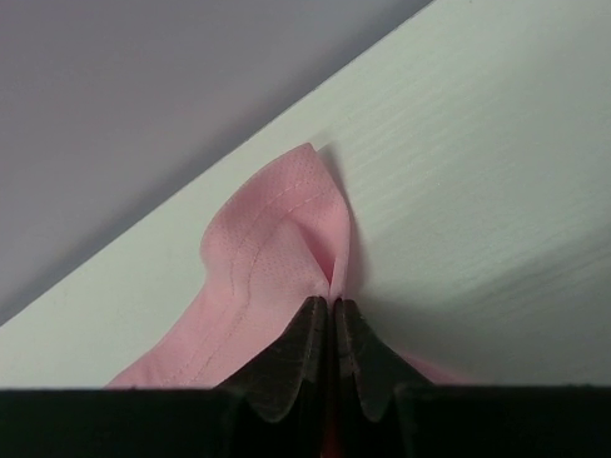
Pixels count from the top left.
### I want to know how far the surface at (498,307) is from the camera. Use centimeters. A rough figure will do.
I'd estimate 12 centimeters.

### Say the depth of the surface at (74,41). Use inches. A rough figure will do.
5 inches from the camera.

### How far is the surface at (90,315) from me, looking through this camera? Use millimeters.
226 millimeters.

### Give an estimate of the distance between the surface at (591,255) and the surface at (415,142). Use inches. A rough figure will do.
My estimate is 2 inches.

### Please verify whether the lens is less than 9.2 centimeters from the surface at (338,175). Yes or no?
No

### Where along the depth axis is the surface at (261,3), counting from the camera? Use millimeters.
139 millimeters.

